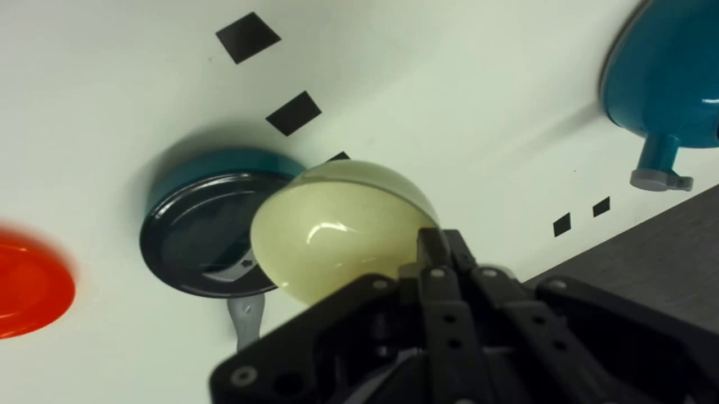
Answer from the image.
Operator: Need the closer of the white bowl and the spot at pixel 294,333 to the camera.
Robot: spot at pixel 294,333
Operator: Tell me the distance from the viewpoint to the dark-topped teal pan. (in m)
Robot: 0.238
